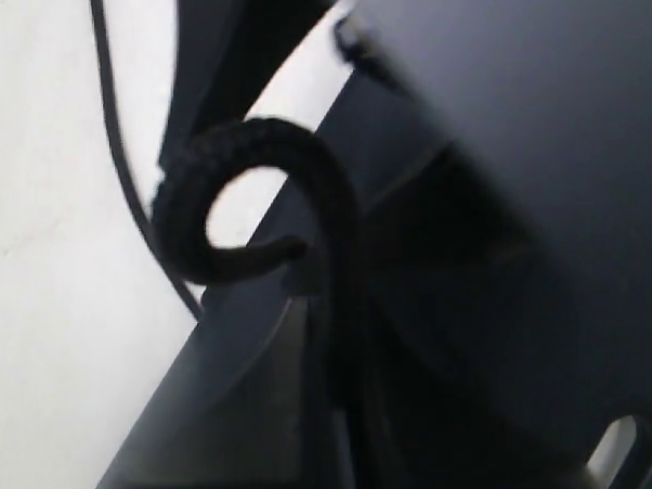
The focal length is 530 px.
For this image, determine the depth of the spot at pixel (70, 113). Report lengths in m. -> It's 0.31 metres away.
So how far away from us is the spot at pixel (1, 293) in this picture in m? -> Its depth is about 0.31 metres.
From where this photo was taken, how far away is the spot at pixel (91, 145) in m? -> 0.31 metres, roughly.
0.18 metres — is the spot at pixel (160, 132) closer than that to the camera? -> no
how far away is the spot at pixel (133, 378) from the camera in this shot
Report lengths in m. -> It's 0.31 metres away.
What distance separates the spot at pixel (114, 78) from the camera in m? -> The spot at pixel (114, 78) sits about 0.30 metres away.
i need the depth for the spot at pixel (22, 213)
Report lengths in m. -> The spot at pixel (22, 213) sits about 0.31 metres away.
